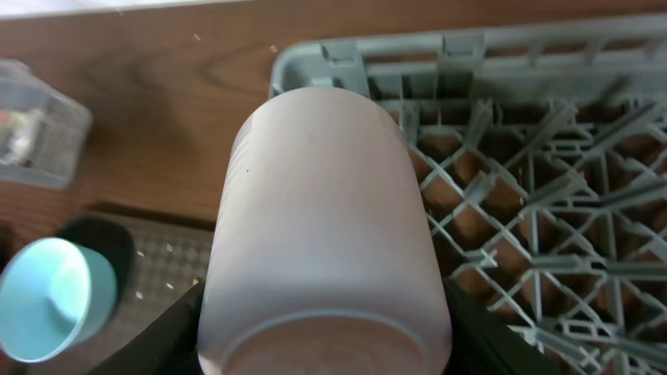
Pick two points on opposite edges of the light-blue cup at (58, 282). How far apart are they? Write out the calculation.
Actual size ≈ 11.6 cm
Opposite edges: (58, 239), (58, 352)
Size in pixels = 352 - 239 = 113 px
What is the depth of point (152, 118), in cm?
42.3
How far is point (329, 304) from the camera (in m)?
0.067
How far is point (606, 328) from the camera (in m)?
0.253
